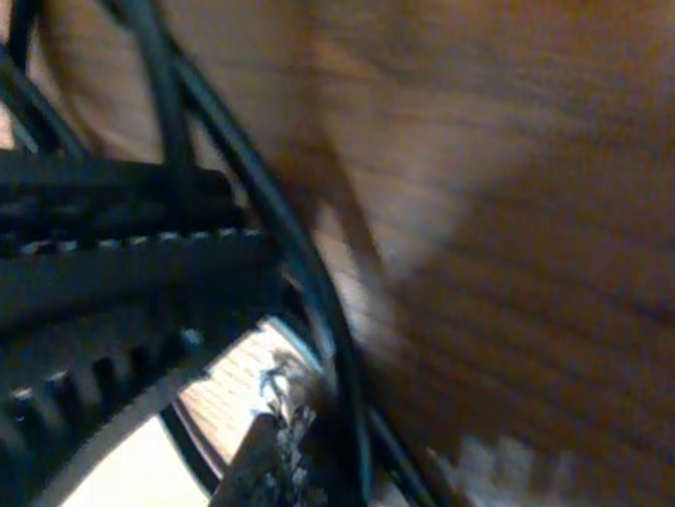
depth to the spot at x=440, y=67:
0.06m.
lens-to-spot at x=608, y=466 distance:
0.06m.
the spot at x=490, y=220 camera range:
0.06m.
